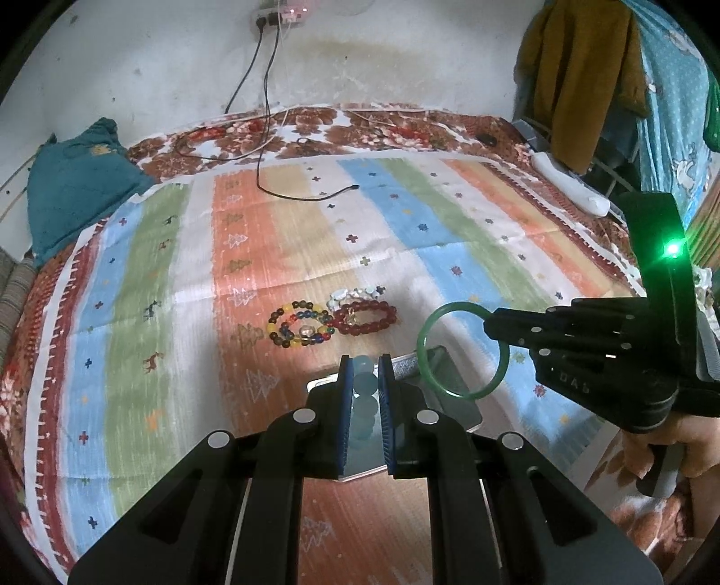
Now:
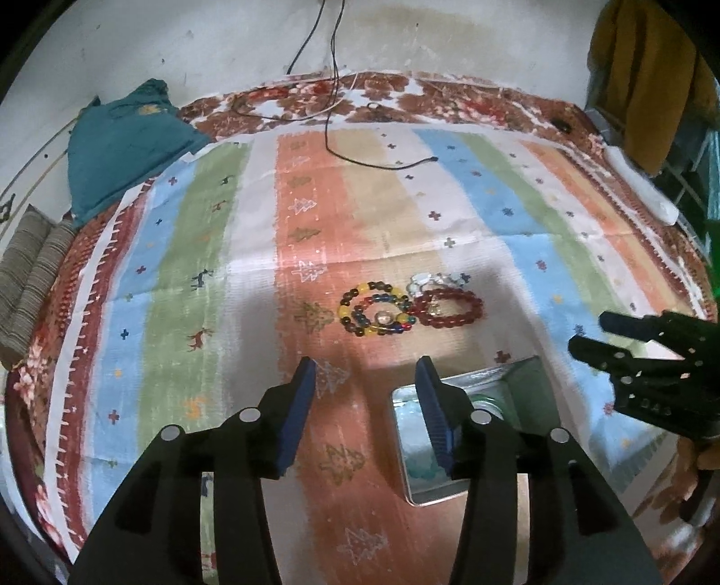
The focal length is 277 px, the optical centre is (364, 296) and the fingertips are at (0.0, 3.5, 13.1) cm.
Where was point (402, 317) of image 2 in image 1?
[323, 328]
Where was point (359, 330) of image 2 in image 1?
[286, 342]
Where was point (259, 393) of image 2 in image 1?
[205, 403]
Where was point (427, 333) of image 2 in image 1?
[345, 340]
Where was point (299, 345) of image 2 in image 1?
[235, 359]
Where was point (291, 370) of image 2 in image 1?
[230, 379]
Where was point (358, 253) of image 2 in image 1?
[284, 278]
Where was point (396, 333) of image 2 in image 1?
[317, 343]
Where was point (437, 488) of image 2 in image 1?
[369, 474]
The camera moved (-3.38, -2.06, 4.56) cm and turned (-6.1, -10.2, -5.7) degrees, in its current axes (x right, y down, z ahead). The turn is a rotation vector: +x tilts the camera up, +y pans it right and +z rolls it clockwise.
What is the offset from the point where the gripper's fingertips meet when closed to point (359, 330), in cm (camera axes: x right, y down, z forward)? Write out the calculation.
Same point in image 1: (286, 342)
Lens distortion: too large to triangulate
Depth ≈ 28.3 cm
Right of the camera = (x - centre x) · depth / focal length = (359 - 364) · 28.3 / 277 = -0.5 cm
Down from the camera = (y - centre y) · depth / focal length = (330 - 296) · 28.3 / 277 = 3.5 cm
Offset = (right, down, depth) - fingertips = (-0.5, 3.5, 28.3) - (0.0, 3.5, 13.1) = (-0.5, 0.0, 15.2) cm
Between the fingers? no
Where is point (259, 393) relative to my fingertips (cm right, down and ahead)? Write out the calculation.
Same point in image 1: (205, 403)
Lens distortion: too large to triangulate
Depth ≈ 23.7 cm
Right of the camera ≈ -10.0 cm
Down from the camera ≈ 9.1 cm
Offset = (right, down, depth) - fingertips = (-10.0, 9.1, 23.7) - (0.0, 3.5, 13.1) = (-10.0, 5.6, 10.6) cm
Between the fingers? no
